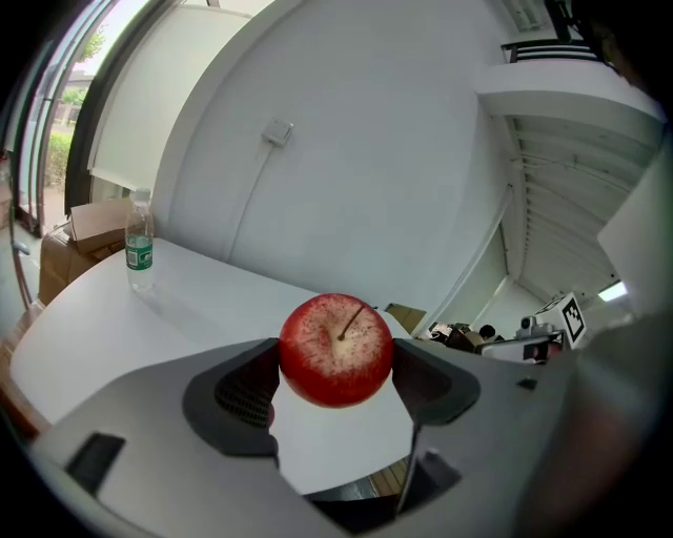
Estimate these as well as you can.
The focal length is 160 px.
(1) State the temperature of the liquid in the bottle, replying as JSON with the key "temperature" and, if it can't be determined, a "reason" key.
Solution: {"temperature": null, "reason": "A photo can't show how warm or cold the bottle's contents are."}
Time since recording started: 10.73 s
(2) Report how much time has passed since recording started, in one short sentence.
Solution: 10.73 s have passed since recording started.
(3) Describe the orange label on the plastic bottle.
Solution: The label on the plastic bottle is green, not orange.
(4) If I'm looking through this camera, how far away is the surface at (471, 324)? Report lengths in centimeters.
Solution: 345.1 cm
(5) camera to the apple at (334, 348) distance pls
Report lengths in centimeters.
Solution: 7.3 cm
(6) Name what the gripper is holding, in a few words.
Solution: A red apple
